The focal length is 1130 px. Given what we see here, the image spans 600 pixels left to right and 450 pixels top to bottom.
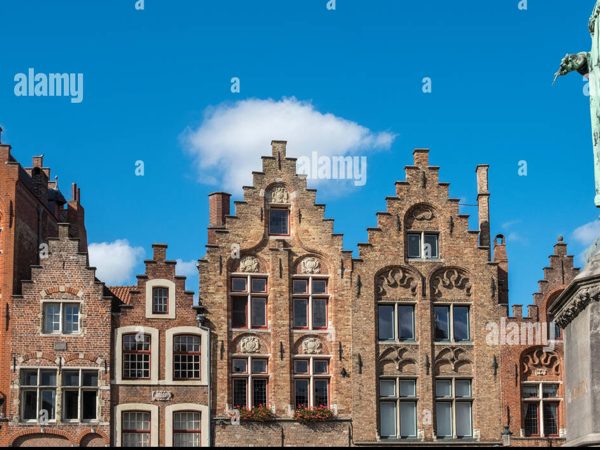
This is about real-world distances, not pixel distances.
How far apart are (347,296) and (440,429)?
5.04 m

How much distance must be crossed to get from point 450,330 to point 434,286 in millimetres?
1498

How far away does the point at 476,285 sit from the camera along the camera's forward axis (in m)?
36.5

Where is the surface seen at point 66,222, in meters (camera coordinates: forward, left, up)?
(39.56, 8.09, 0.09)

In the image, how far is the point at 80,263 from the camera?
34803 millimetres

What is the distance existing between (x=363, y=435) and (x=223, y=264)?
6839 millimetres

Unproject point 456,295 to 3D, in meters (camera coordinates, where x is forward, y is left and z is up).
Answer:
(36.47, -5.05, -2.27)

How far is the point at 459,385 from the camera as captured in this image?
3584 cm

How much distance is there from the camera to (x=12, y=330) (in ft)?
112

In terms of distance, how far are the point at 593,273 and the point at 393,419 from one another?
2772 cm

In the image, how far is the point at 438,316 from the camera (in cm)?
3637

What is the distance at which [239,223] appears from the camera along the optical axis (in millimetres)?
35983

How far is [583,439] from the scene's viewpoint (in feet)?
26.7

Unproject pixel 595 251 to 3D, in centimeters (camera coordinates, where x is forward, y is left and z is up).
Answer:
(883, -232, -21)

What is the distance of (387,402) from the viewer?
35.5 m

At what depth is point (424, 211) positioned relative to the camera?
121 feet

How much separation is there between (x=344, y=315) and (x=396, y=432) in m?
3.96

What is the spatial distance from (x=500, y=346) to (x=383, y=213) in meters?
5.66
